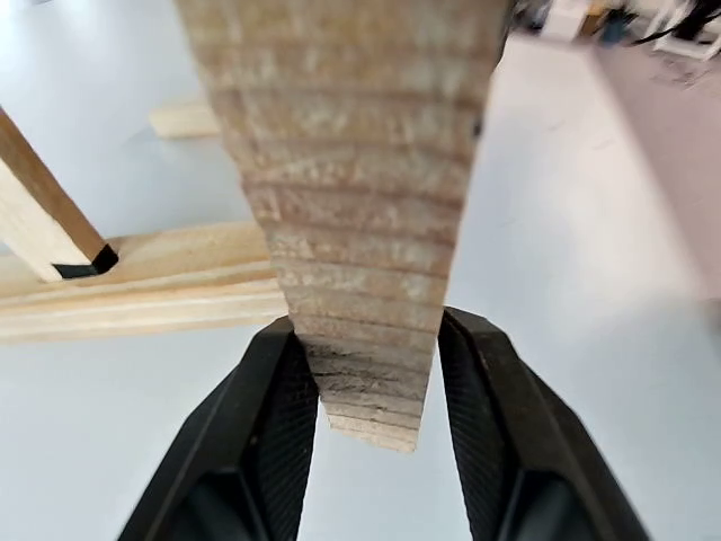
Give me the depth of the surface at (108,331). Roughly is fine. It's 0.16 meters away.
How far into the scene is the surface at (356,366), counting from the camera? Roughly is fine. Roughly 0.08 meters.
Distance of the surface at (239,367) from the lens? Roughly is fine. 0.07 meters.
Which is further off, the surface at (362,326) or the surface at (345,64)? The surface at (362,326) lies farther out.
Quick one: the surface at (147,284) or the surface at (466,318), which is farther out from the camera? The surface at (147,284) is more distant.
